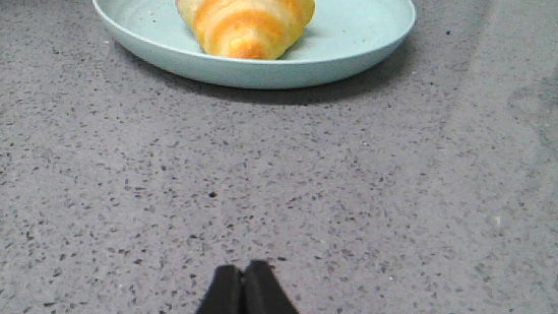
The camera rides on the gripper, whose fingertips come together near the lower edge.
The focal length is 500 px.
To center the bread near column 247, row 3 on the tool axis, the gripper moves 0.002m right and 0.058m up.
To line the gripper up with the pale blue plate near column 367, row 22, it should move 0.086m right and 0.042m up.
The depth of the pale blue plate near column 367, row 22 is 0.347m.
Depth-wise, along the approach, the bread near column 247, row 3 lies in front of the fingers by 0.191m.
